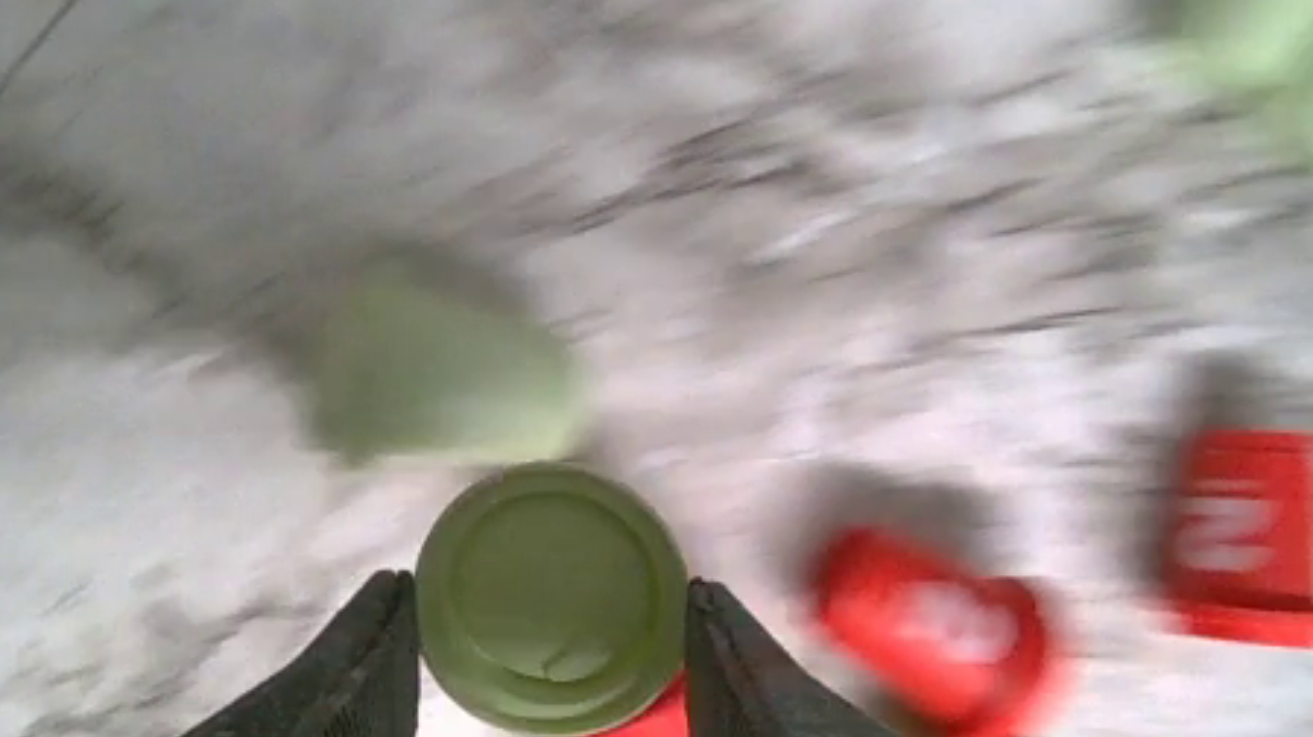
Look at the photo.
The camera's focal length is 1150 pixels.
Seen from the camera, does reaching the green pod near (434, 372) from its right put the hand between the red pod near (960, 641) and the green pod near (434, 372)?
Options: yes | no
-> yes
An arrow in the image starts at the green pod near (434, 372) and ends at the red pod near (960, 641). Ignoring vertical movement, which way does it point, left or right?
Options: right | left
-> right
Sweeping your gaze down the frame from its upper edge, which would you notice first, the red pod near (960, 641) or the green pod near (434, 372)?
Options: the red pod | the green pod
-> the green pod
